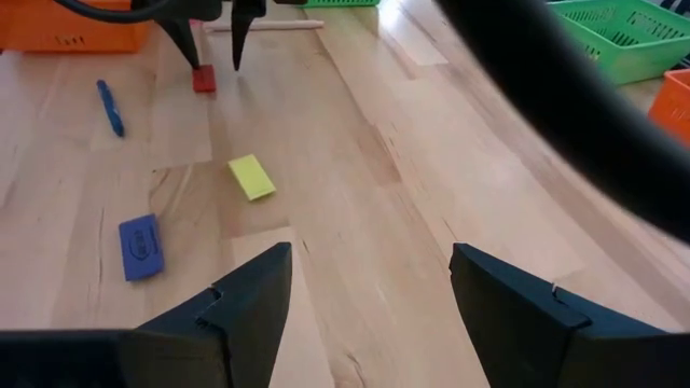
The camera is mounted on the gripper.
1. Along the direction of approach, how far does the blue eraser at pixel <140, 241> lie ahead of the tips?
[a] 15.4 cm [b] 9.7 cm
[b] 9.7 cm
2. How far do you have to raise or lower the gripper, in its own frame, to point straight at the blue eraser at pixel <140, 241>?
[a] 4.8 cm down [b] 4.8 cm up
[a] 4.8 cm down
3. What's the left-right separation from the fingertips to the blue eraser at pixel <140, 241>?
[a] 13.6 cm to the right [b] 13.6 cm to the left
[b] 13.6 cm to the left
